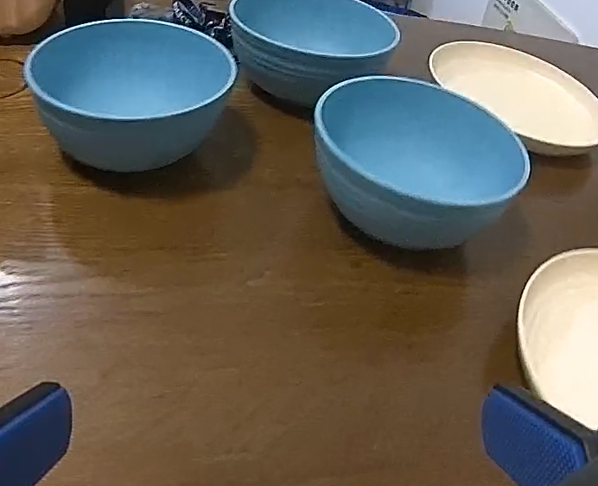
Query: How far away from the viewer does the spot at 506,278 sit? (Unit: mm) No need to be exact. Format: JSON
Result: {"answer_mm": 436}
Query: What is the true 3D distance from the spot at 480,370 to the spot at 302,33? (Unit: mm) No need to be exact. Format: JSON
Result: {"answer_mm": 368}
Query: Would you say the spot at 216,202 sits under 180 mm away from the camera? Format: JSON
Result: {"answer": false}
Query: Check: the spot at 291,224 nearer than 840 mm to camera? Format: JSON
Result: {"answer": true}
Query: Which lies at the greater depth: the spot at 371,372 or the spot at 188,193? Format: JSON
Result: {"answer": "spot at 188,193"}
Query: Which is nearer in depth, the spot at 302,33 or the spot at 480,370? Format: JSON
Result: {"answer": "spot at 480,370"}
